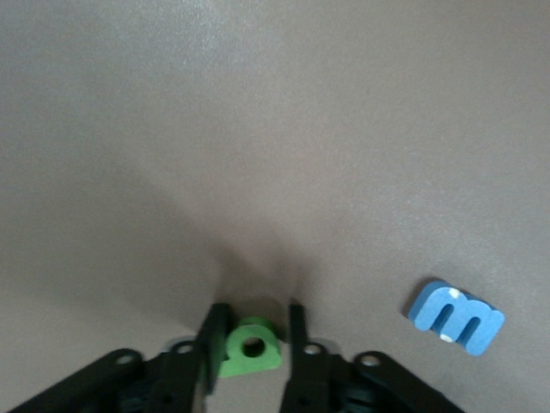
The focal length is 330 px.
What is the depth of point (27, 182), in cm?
14.6
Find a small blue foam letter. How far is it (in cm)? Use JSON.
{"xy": [465, 320], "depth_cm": 14.8}
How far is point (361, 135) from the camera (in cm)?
14.1
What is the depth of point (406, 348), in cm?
15.9
